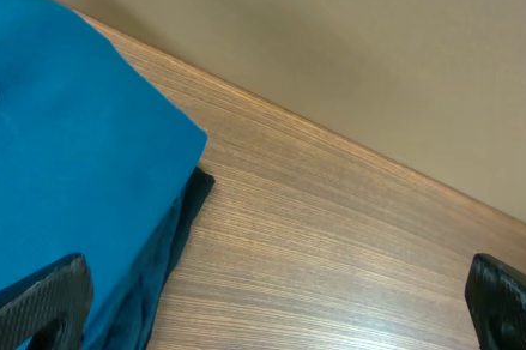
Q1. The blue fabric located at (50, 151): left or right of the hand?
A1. Left

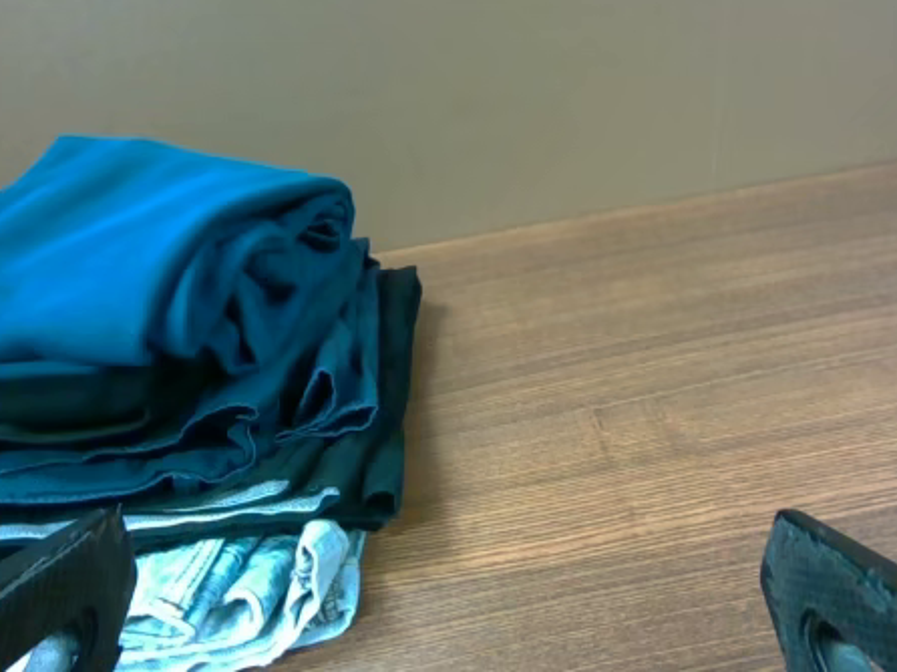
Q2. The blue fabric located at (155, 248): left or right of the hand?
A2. Left

